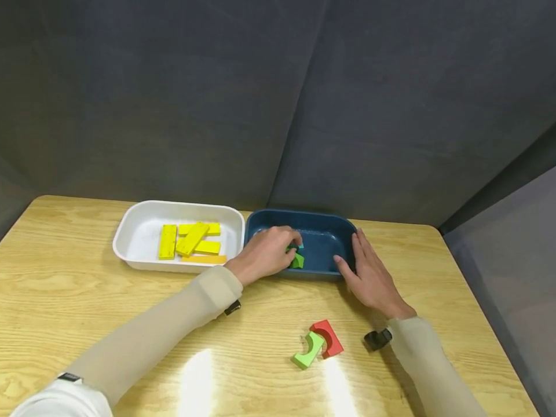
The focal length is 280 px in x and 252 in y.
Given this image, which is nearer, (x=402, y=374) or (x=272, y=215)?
(x=402, y=374)

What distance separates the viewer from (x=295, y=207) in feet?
2.25

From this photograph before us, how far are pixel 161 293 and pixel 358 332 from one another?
14.81 inches

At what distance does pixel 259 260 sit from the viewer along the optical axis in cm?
45.2

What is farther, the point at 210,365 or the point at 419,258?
the point at 419,258

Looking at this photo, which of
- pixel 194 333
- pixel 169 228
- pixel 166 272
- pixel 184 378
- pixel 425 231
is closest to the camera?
pixel 184 378

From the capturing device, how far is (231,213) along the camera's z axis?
0.65 meters

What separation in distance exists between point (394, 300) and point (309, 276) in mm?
169

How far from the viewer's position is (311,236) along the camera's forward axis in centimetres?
64.4

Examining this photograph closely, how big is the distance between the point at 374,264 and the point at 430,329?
0.464 ft

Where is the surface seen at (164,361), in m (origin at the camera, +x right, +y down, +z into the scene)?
(-0.185, 0.276, 0.451)

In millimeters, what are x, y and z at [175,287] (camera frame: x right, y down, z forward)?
(-197, 170, 535)

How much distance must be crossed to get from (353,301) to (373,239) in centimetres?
18.8

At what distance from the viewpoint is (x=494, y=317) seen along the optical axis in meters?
0.64

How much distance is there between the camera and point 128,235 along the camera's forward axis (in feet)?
1.88

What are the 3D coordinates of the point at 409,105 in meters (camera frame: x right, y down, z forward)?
(0.208, -0.183, 0.465)

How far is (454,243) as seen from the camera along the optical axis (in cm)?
76.1

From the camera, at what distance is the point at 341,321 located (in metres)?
0.55

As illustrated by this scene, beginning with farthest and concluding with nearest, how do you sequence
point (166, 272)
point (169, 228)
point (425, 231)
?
point (425, 231) → point (169, 228) → point (166, 272)

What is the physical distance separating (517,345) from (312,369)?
42.2 centimetres

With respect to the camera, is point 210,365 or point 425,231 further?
point 425,231

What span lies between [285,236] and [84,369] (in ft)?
1.08

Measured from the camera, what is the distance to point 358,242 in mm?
585
